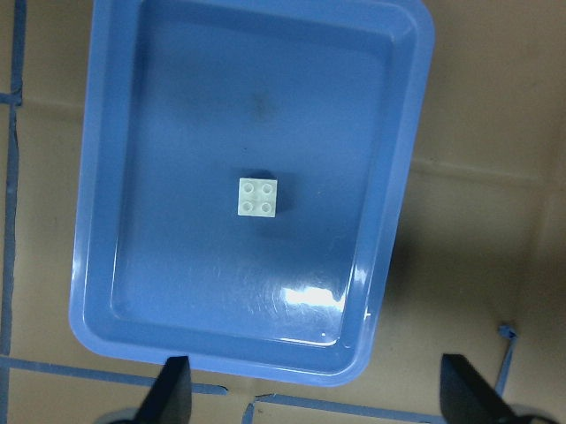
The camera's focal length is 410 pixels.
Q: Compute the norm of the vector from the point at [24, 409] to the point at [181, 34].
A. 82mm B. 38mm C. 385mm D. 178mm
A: C
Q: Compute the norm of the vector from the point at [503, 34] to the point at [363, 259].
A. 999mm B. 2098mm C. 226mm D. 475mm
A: C
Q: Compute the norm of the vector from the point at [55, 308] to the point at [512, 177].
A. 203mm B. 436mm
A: B
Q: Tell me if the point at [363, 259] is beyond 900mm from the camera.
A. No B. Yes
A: A
